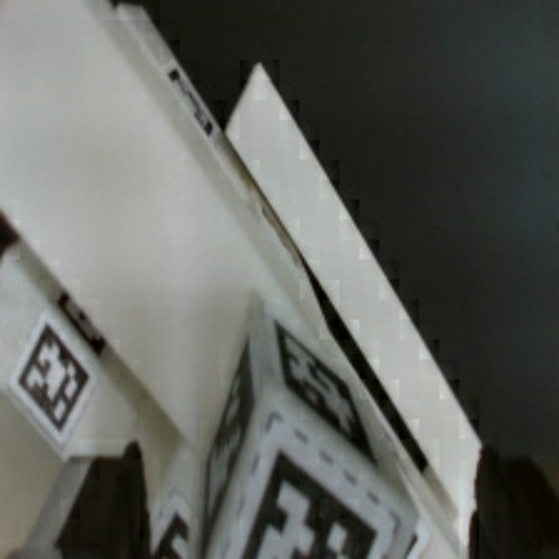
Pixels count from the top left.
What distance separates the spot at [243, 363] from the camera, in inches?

Looks like 3.4 in.

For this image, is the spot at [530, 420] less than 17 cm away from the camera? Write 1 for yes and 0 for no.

0

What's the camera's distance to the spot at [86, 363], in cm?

It's about 16.2 cm away.

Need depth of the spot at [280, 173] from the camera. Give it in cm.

Its depth is about 15.6 cm.

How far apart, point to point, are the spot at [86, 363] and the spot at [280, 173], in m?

My estimate is 0.091 m.

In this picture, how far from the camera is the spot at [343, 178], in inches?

Maybe 7.5 in.

